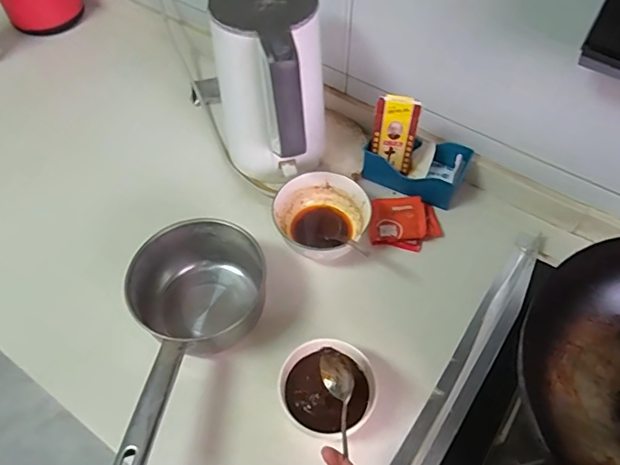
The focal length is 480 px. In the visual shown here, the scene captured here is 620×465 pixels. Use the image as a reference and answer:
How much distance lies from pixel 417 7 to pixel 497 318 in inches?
16.12

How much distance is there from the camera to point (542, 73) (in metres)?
0.609

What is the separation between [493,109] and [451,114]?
0.057m

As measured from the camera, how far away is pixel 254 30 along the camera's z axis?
20.37 inches

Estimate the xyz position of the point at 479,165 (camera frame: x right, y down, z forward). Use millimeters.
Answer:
(246, -96, 693)

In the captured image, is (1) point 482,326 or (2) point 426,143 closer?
(1) point 482,326

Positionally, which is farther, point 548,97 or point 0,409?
point 0,409

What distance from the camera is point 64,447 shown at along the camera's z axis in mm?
1171

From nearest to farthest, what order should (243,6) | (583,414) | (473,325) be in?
(583,414), (243,6), (473,325)

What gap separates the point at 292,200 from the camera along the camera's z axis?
657 millimetres

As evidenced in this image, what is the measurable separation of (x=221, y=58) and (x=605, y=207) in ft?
1.737

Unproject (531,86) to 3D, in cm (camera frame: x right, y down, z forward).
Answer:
(28.7, -18.9, 62.2)

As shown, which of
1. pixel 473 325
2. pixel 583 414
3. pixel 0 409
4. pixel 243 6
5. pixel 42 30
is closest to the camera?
pixel 583 414

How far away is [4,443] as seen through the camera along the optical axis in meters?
1.162

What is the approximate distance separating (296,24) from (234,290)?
12.70 inches

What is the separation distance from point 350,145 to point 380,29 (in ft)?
0.563

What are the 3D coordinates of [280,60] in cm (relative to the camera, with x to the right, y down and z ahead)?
(-3.0, -17.6, 49.9)

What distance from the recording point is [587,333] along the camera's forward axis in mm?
494

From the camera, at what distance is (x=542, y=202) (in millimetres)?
669

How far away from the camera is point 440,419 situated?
52.1cm

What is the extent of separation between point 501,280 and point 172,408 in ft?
1.414

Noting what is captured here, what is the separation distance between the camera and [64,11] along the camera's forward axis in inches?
36.37

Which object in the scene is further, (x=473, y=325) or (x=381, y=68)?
(x=381, y=68)
